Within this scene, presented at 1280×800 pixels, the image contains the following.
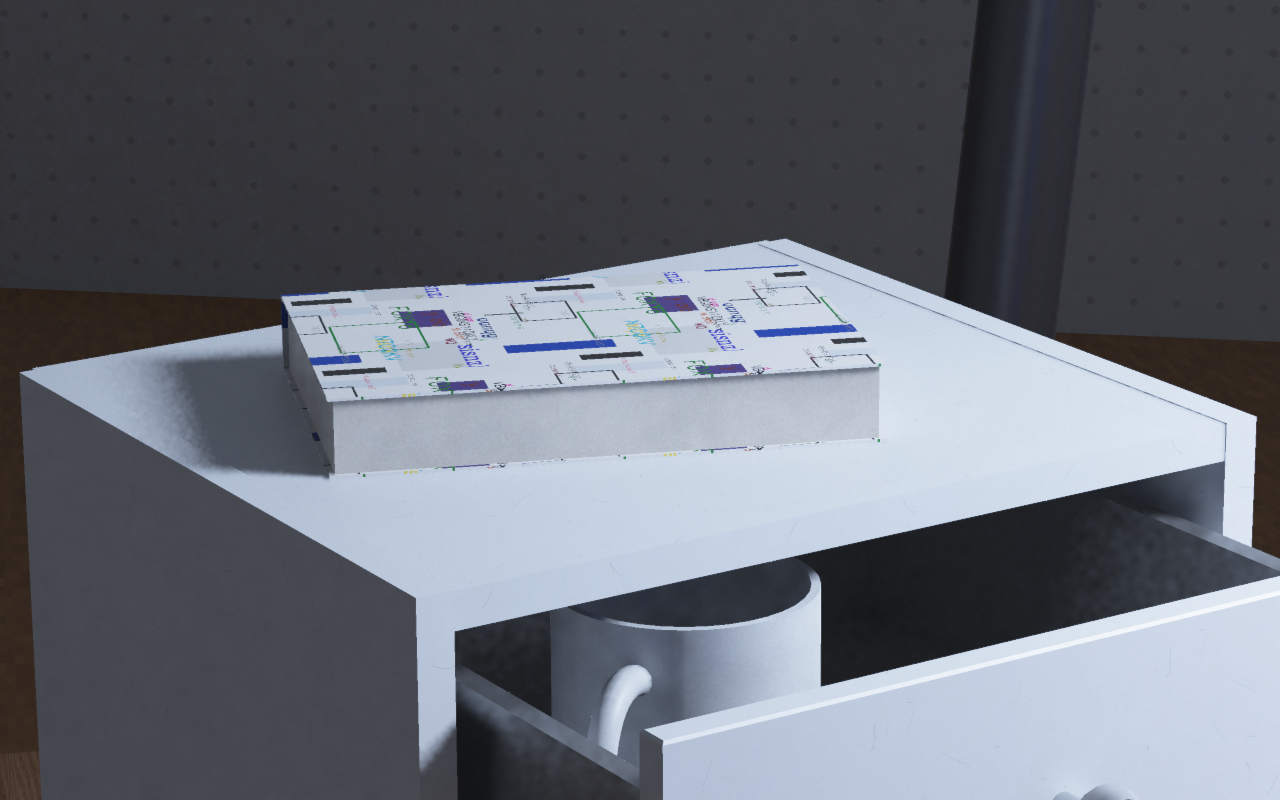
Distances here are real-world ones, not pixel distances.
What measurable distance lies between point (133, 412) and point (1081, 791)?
1.174 feet

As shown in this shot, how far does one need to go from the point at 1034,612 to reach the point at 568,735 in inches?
11.73

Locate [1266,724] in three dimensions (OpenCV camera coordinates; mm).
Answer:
(192, 100, 1303)

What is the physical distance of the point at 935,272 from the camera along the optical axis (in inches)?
211.58

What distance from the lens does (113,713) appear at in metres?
1.449

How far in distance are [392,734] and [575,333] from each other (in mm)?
196

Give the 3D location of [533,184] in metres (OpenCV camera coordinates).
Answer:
(-0.136, -0.276, 5.433)

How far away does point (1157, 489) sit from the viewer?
1443 mm

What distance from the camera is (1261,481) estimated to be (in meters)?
4.790

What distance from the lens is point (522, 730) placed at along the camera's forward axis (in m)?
1.249

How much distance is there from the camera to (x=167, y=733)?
1.414m

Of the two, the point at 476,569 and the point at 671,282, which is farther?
the point at 671,282

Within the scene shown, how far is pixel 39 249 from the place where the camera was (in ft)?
18.296

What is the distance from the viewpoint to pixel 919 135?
5326mm

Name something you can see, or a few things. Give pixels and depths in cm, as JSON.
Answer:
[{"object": "book", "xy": [576, 370], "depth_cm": 137.6}]

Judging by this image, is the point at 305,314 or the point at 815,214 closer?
the point at 305,314

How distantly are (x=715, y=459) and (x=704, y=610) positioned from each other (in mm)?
51

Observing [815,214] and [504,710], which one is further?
[815,214]
